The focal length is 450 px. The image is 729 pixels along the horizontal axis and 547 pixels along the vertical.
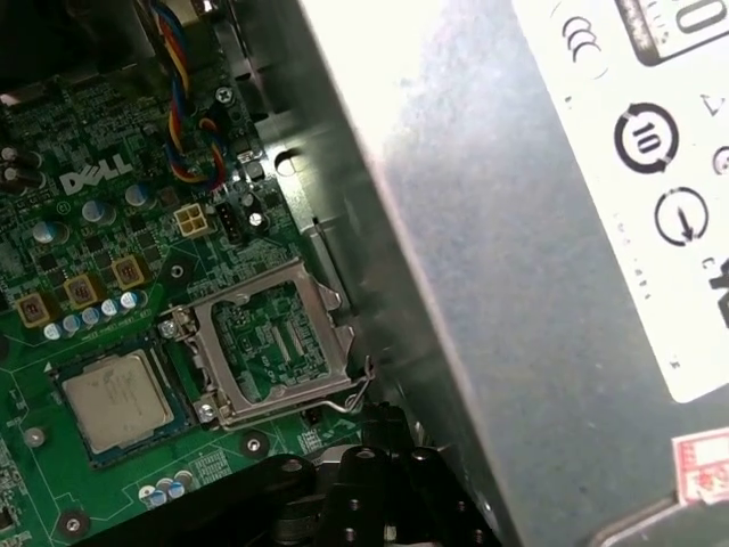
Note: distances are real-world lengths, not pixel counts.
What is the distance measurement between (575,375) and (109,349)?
17.5 centimetres

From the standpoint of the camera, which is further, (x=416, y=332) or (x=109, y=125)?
(x=109, y=125)

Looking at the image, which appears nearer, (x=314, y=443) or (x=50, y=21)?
(x=50, y=21)

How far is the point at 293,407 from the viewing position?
7.08 inches

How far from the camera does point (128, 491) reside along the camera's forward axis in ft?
0.577

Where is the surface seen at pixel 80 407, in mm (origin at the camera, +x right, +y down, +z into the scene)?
(-106, 47, 168)

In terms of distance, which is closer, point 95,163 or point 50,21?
point 50,21

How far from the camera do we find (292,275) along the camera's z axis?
178 millimetres

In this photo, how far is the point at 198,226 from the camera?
0.555 ft

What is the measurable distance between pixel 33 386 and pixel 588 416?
0.198 m

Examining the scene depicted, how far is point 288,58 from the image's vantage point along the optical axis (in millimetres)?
64

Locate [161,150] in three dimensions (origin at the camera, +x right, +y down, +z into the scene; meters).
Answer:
(-0.079, -0.051, 0.175)

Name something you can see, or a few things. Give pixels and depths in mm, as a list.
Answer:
- grey power supply wall (513, 227): 41 mm

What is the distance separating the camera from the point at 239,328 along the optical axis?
0.588 ft

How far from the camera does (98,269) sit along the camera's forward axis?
17.3cm

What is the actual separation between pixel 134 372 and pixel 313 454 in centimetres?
7.6

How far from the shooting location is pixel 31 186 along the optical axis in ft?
0.552

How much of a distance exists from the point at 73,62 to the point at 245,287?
0.089 metres
